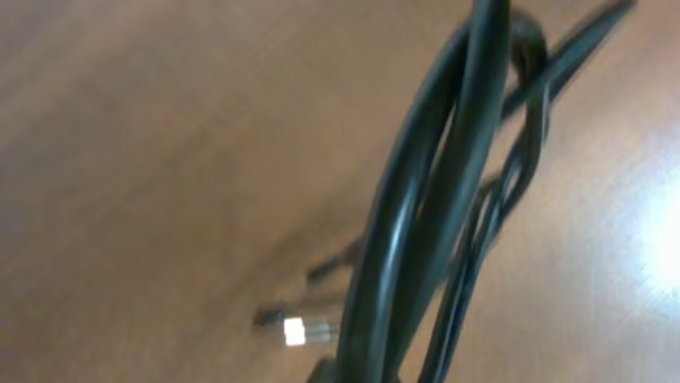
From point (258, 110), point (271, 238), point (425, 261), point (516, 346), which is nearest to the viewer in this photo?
point (425, 261)

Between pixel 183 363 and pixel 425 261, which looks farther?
pixel 183 363

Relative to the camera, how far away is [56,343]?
1.252 feet

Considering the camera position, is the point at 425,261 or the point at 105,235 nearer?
the point at 425,261

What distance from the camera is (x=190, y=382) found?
366 millimetres

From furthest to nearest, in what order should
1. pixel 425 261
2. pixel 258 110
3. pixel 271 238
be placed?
pixel 258 110, pixel 271 238, pixel 425 261

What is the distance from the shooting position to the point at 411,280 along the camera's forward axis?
75 millimetres

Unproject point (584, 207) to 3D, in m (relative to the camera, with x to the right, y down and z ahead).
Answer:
(0.186, 0.012, 0.372)

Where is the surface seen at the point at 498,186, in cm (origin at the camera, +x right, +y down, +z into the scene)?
(11.8, -0.4, 36.8)

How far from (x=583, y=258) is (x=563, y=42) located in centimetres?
17.2

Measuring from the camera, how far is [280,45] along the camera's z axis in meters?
0.43

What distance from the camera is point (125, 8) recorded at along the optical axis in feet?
1.47

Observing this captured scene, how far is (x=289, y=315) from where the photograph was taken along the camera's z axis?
0.37m

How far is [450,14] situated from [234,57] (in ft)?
0.60

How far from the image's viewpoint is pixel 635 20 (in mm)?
405

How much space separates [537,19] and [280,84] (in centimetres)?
21.8

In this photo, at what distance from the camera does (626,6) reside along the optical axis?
1.328 feet

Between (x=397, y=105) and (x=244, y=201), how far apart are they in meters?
0.14

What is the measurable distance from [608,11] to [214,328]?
0.40 m

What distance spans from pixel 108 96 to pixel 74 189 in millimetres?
82

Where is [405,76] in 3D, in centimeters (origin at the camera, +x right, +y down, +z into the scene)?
(5.4, -9.3, 41.0)

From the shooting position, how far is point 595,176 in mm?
377

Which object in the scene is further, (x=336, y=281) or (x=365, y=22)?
(x=365, y=22)
